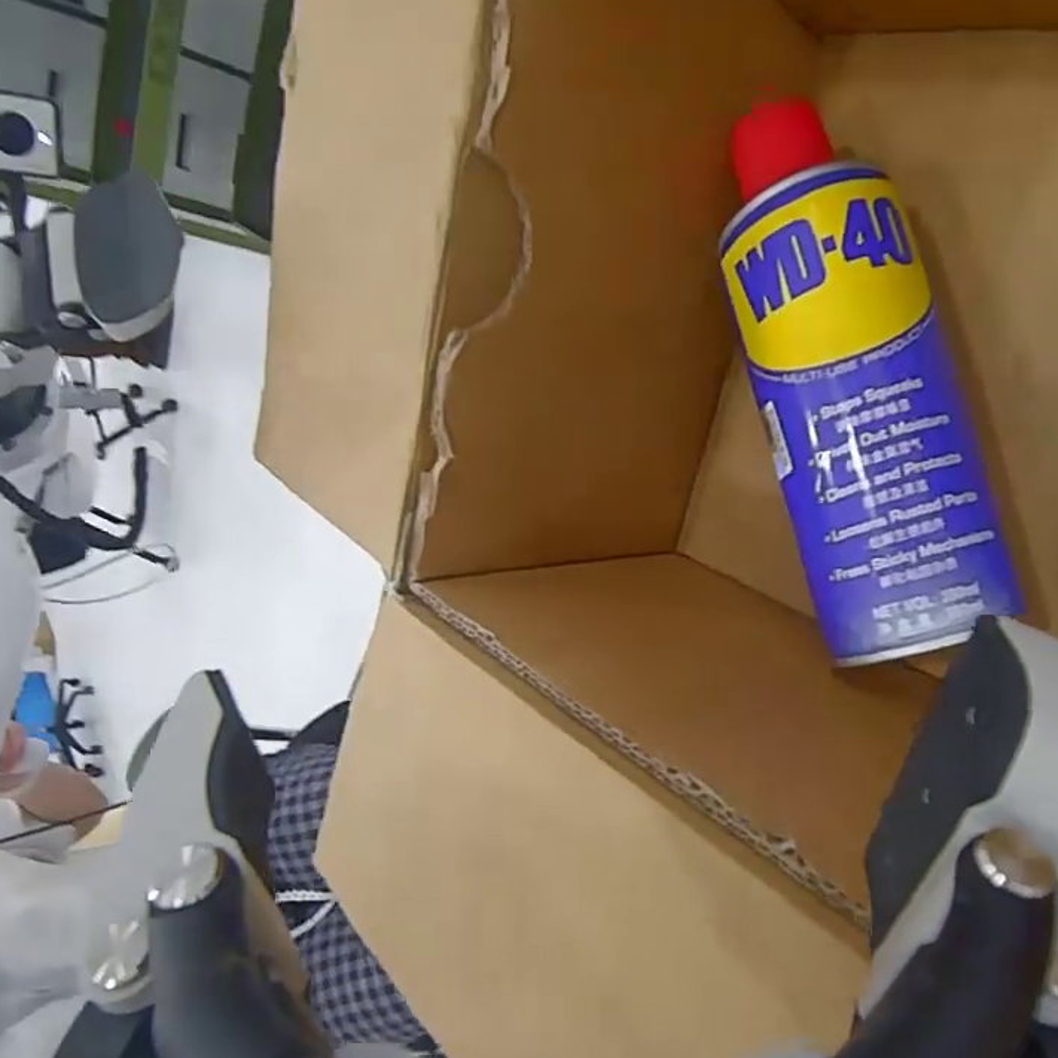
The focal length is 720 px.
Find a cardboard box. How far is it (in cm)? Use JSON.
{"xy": [615, 778], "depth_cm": 18.2}
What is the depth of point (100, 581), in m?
2.939
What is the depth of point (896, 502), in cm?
22.7
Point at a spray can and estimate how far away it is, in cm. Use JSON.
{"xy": [853, 381], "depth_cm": 22.9}
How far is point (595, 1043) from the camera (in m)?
0.185
